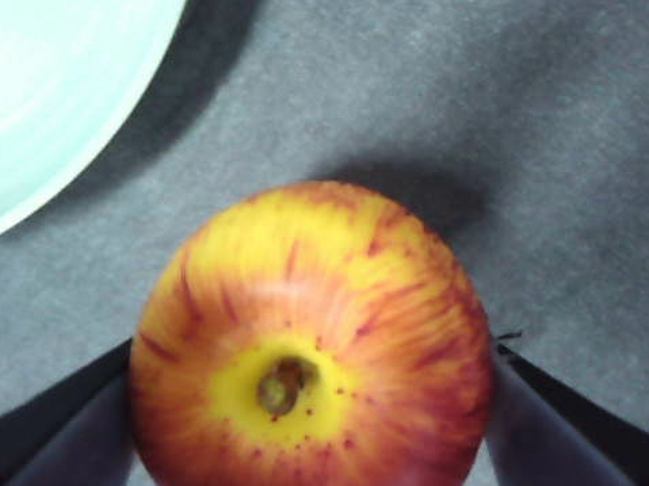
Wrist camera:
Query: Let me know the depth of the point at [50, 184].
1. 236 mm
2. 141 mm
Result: 2
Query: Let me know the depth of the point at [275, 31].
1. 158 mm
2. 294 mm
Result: 1
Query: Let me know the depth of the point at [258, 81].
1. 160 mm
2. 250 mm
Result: 1
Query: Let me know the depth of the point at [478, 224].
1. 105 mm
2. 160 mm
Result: 2
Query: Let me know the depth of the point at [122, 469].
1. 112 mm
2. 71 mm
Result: 1
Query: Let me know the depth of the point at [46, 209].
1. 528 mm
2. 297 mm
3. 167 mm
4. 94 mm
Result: 3
